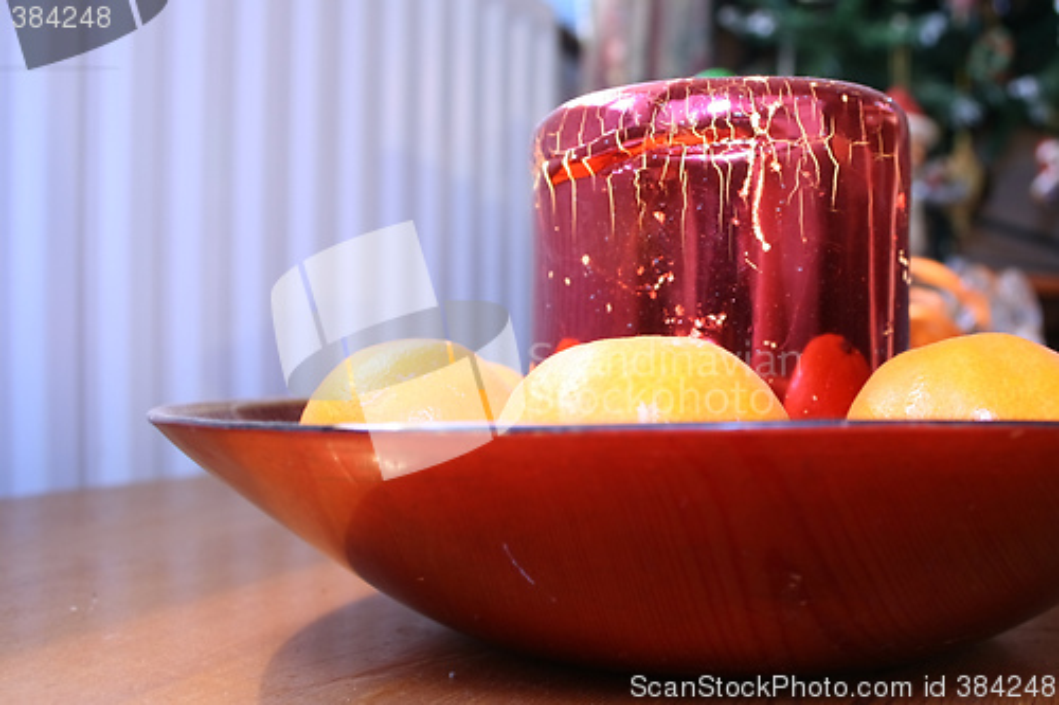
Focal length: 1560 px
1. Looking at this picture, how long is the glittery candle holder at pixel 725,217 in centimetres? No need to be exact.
That's around 10 cm.
